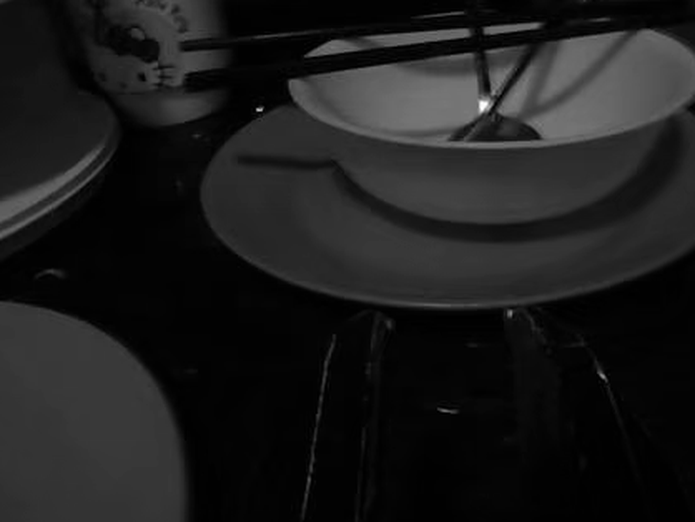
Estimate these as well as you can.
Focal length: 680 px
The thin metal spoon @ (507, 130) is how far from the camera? About 0.289 m
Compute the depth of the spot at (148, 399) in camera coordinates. About 0.192 m
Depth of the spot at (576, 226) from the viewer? About 0.260 m
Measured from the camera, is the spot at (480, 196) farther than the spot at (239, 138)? No
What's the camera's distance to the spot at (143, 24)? About 0.372 m
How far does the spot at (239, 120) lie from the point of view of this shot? About 0.395 m
